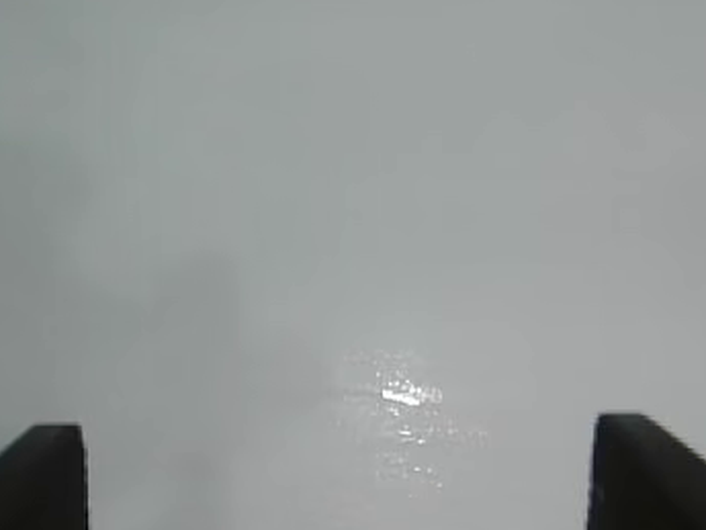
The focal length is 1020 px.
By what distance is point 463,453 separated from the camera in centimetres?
36.3

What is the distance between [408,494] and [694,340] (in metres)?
0.124

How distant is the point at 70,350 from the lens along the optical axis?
1.241ft

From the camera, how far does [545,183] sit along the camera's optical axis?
426 mm

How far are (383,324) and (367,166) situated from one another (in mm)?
75

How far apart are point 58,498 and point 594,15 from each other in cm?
42.3

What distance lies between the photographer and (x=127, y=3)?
0.475 metres

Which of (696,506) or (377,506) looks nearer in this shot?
(696,506)

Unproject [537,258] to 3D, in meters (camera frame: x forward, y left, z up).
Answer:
(0.406, -0.072, 0.003)

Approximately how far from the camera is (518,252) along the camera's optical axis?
408mm

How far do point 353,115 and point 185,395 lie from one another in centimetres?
14.6

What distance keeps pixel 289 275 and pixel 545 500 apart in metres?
0.125

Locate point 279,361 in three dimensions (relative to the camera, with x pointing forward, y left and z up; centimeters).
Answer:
(38.0, 2.7, -3.6)

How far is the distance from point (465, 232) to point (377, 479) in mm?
109

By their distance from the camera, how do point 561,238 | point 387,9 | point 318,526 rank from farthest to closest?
point 387,9 → point 561,238 → point 318,526

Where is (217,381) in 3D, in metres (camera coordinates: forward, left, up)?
(0.374, 0.049, -0.043)

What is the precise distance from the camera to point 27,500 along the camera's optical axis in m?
0.098

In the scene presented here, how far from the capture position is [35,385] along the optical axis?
1.217 feet

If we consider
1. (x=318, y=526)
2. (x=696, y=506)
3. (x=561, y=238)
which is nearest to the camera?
(x=696, y=506)

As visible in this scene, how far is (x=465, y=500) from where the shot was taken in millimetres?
355

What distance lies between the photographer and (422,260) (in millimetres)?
404

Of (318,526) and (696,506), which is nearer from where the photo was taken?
(696,506)

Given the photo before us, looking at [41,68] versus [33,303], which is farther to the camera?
[41,68]
